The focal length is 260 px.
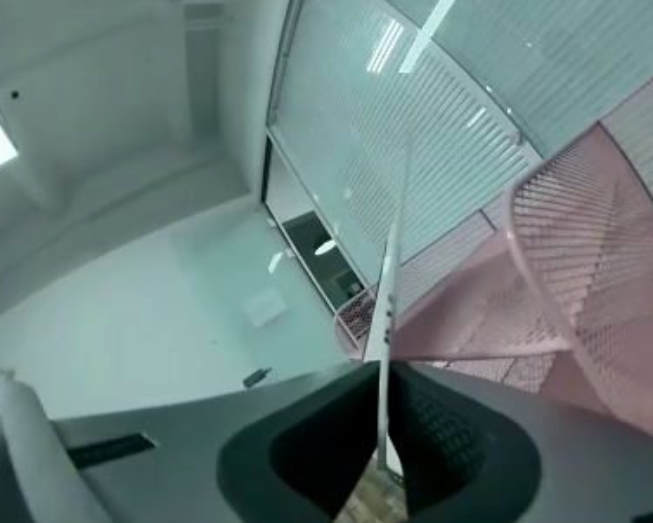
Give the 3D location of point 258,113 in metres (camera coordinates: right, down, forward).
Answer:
(-0.486, -0.964, 1.609)

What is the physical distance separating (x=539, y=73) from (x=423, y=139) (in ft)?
1.332

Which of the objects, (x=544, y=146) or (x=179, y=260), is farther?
(x=179, y=260)

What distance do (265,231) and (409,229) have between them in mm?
1616

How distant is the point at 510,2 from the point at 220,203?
249.8 cm

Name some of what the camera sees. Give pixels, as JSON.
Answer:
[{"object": "notebook", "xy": [392, 303]}, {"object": "organizer", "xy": [650, 303]}]

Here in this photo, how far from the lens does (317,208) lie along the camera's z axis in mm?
1521

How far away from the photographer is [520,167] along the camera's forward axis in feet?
1.694

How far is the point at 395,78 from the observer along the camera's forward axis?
2.336 ft

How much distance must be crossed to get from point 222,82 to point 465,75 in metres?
2.254

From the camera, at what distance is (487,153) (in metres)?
0.579

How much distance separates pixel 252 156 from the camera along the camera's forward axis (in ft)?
6.763

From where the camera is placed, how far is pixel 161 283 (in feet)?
6.642

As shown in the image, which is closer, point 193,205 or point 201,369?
point 201,369

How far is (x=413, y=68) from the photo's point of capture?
0.642m

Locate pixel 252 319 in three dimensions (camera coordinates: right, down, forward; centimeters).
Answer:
(-57.4, 44.3, 203.4)

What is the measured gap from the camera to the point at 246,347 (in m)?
1.955

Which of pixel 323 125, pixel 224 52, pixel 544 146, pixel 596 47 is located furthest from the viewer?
pixel 224 52
